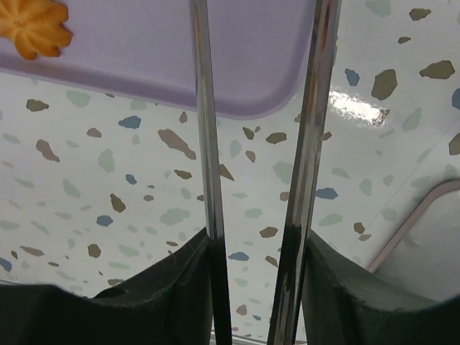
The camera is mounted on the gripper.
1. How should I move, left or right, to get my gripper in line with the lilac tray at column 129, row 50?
left
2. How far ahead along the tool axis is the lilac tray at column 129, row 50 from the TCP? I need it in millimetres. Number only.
101
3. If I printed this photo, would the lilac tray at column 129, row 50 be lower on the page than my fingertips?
no
